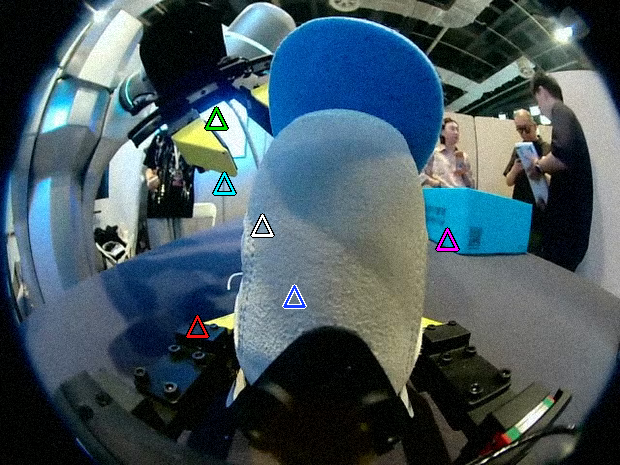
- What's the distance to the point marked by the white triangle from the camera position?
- 0.060m
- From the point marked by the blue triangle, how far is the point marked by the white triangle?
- 0.024m
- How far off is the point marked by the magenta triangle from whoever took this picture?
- 0.415m
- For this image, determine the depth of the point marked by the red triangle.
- 0.070m
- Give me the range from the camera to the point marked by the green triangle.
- 1.467m
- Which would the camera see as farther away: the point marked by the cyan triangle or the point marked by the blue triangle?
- the point marked by the cyan triangle
